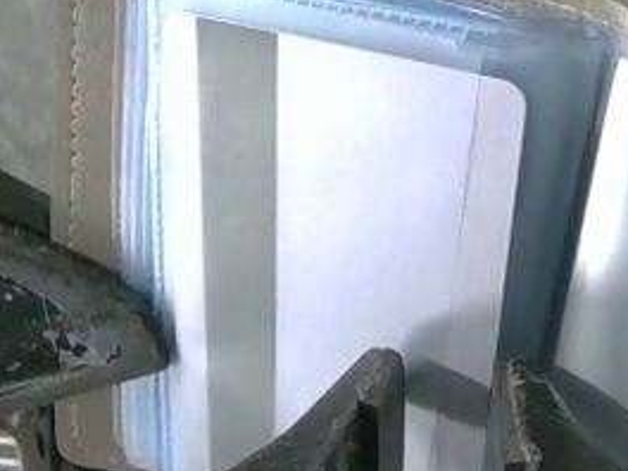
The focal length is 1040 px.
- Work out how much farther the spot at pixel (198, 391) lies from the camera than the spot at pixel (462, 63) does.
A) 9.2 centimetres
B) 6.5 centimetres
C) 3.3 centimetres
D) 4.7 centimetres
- D)
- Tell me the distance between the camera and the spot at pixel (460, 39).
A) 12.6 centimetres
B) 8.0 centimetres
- A)
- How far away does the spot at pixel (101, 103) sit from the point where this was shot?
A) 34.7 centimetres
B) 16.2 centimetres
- B)
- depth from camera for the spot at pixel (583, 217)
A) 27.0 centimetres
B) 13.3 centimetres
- B)
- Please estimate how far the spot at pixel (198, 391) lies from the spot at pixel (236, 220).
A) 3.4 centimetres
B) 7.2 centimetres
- A)
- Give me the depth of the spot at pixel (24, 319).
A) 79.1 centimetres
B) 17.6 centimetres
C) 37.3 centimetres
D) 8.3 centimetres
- B)
